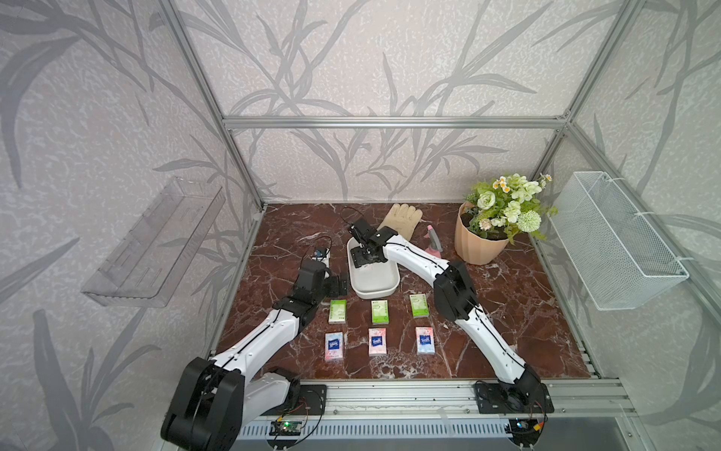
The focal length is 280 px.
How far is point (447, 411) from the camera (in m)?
0.741
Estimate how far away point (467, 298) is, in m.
0.666
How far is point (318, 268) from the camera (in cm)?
67.5
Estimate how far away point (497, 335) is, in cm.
66.0
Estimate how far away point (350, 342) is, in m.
0.849
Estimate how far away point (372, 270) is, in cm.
101.1
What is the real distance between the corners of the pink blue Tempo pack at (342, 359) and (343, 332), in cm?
7.5
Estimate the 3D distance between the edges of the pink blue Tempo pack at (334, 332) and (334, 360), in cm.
7.9
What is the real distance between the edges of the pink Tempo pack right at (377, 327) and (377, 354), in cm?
7.6
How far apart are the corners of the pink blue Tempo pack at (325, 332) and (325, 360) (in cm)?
7.9
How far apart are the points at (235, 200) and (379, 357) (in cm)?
79.6
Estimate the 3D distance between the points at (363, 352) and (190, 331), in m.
0.523
